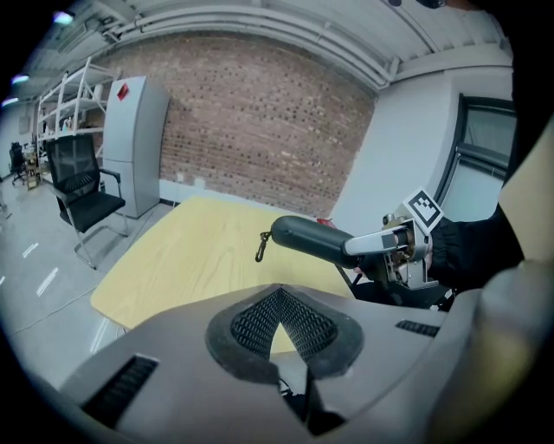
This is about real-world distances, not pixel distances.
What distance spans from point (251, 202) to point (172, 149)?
1317 mm

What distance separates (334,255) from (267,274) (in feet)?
0.626

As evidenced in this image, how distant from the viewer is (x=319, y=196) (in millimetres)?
1919

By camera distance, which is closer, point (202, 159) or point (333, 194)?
point (202, 159)

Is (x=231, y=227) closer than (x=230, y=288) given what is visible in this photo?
No

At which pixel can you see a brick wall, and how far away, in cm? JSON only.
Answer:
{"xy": [252, 122], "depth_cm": 133.2}

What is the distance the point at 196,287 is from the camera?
8.83 inches

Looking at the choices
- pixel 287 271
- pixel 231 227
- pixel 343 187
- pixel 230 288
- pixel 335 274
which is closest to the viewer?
pixel 230 288

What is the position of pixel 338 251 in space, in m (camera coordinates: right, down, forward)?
(0.097, 0.050, 0.197)

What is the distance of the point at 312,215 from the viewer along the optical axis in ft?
6.786

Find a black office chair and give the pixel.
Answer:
(82, 186)

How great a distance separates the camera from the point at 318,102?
127.6 cm

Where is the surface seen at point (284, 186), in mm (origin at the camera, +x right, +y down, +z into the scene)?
(76, -474, 1782)

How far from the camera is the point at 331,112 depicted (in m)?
1.343

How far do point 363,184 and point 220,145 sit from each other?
189.3 centimetres

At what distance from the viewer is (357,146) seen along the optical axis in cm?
158.9

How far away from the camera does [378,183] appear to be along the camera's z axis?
4.160ft

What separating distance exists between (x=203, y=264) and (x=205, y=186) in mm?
1680

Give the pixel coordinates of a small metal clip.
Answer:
(261, 247)

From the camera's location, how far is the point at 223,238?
1.274ft
